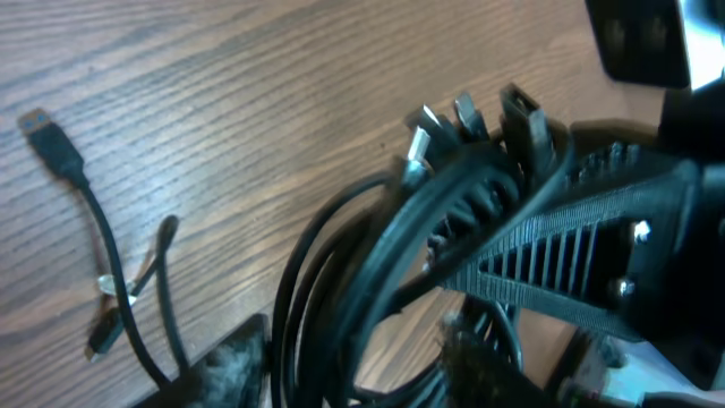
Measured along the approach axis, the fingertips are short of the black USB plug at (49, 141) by 11.4 cm.
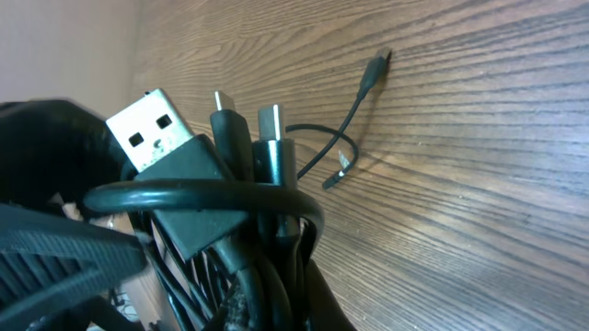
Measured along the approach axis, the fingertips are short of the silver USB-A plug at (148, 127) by 1.0 cm.
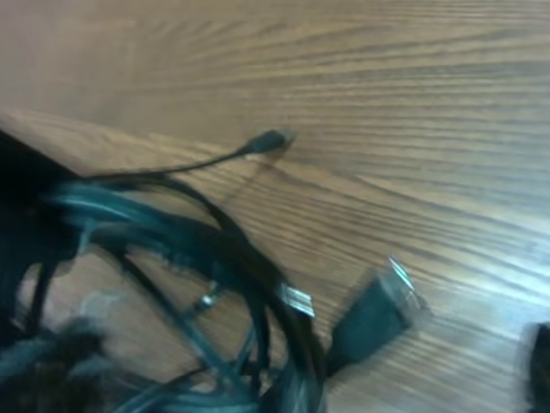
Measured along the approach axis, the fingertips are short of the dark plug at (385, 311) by 2.4 cm.
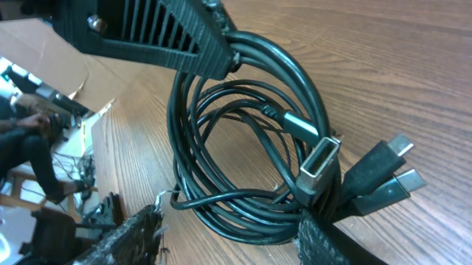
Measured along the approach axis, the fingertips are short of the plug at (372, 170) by 0.9 cm.
